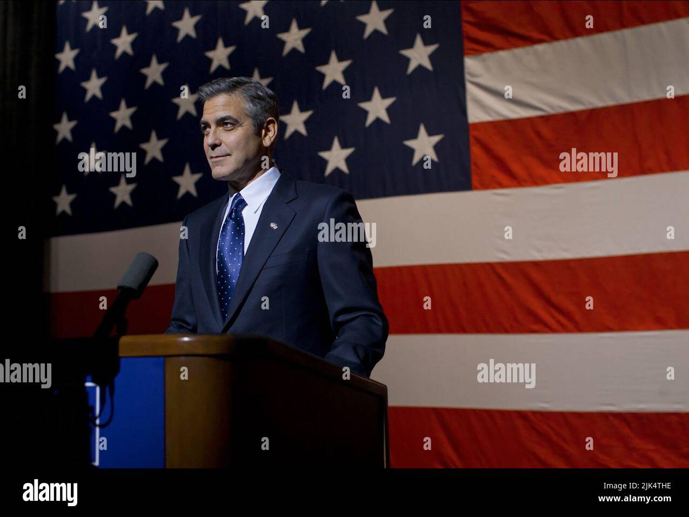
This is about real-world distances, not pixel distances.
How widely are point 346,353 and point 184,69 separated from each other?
2.83 metres

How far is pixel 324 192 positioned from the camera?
1769mm

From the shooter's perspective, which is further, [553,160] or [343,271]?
[553,160]

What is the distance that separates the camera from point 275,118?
1926mm

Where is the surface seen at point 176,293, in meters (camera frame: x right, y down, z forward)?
(-0.48, 0.10, 1.87)

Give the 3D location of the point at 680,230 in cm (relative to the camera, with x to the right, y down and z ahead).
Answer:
(136, -11, 263)

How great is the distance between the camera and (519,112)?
9.63ft

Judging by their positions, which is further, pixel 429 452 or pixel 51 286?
pixel 51 286

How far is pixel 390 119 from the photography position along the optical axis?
317 centimetres

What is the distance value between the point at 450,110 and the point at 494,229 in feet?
1.99

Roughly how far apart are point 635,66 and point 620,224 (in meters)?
0.68

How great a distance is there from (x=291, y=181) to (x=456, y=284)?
54.0 inches

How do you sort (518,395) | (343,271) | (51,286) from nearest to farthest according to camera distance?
(343,271)
(518,395)
(51,286)

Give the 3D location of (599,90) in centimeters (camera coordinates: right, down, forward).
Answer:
(110, -73, 281)

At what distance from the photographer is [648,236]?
2673 mm

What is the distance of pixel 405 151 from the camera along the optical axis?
3.13m

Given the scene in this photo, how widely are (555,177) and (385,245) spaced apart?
2.74ft

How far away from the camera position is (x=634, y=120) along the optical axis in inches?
108

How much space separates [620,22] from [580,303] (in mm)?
1218

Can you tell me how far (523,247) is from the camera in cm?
287

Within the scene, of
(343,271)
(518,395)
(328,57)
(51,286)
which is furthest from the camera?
(51,286)

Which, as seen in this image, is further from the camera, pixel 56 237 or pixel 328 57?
pixel 56 237

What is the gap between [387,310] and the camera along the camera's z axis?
3.11 meters
